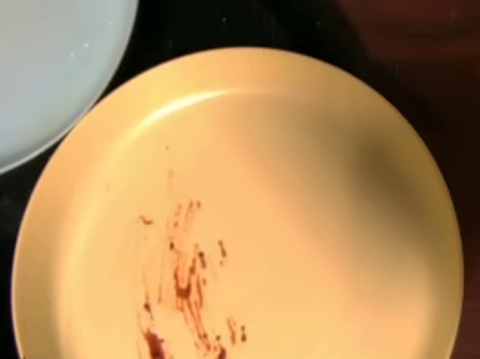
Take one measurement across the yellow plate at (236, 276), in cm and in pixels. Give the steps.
Physical span ≈ 18.6 cm
Opposite edges: (15, 322), (460, 248)
Apparent span = √((460 − 15)² + (322 − 248)²) = 451 px
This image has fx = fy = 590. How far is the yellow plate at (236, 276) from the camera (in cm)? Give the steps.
Distance from the camera = focal length × physical span ÷ apparent span = 590 × 18.6 ÷ 451 = 24.3 cm
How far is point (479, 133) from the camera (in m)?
0.277
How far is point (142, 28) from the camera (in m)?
0.284
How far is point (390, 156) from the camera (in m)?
0.246
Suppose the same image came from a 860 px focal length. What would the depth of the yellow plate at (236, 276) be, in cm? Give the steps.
Distance from the camera = focal length × physical span ÷ apparent span = 860 × 18.6 ÷ 451 = 35.5 cm
